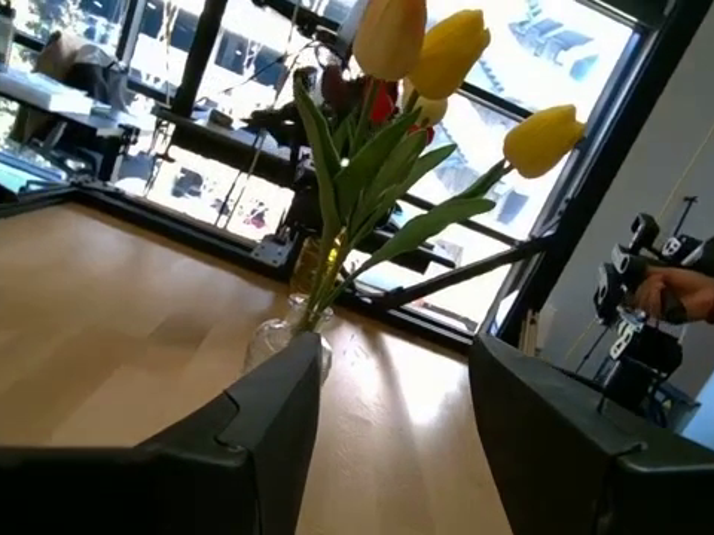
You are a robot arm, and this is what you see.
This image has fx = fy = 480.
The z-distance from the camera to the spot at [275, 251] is 82.5 centimetres.
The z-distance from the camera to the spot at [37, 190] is 65.9 centimetres.
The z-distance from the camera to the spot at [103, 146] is 201.9 centimetres.
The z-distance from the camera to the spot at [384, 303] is 80.4 centimetres.
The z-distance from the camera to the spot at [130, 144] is 215.0 centimetres.
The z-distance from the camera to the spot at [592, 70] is 342.6 centimetres.
